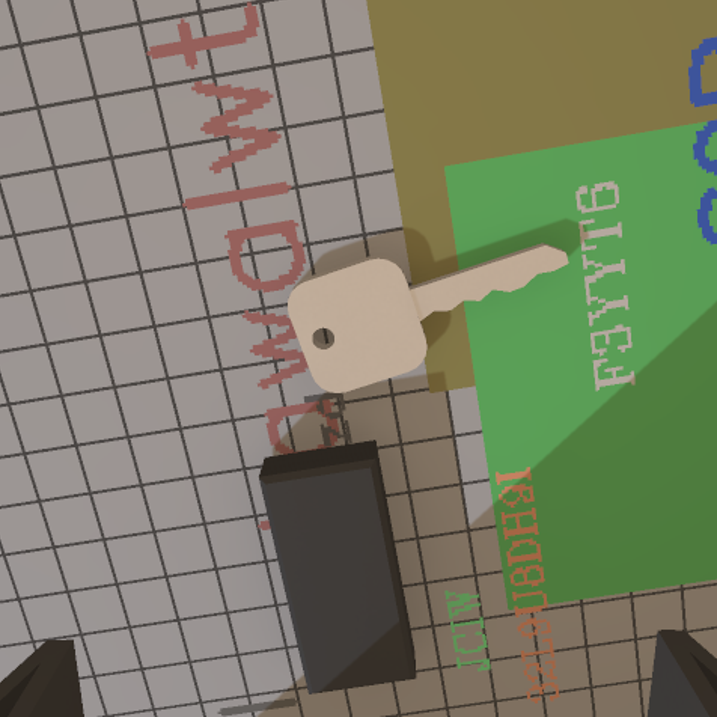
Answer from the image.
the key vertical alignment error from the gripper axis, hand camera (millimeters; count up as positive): +23
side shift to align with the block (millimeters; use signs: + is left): +5
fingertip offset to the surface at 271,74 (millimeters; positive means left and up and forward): (+15, +63, +75)
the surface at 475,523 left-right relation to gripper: right
